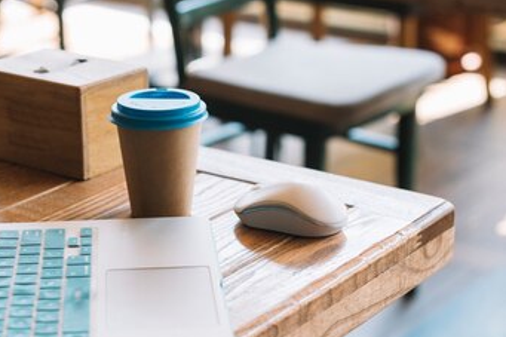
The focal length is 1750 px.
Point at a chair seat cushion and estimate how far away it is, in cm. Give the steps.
Position in the image: (321, 80)
Opposite edges: (187, 80), (442, 74)
Apparent size = sqrt((442 - 187)^2 + (80 - 74)^2) = 255 px
Physical size ≈ 41.3 cm
Distance = focal length * physical size / apparent size = 1750 * 41.3 / 255 = 283.4 cm
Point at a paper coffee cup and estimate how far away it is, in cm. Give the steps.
Position in the image: (159, 149)
Opposite edges: (158, 88), (161, 216)
Apparent size = sqrt((161 - 158)^2 + (216 - 88)^2) = 128 px
Physical size ≈ 11.0 cm
Distance = focal length * physical size / apparent size = 1750 * 11.0 / 128 = 150.4 cm
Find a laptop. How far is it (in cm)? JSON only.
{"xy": [2, 276], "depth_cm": 140.5}
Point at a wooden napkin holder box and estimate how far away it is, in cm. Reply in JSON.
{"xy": [54, 110], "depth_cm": 165.0}
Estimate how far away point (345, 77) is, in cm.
282.6
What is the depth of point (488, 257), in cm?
321.2
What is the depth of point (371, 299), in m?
1.496
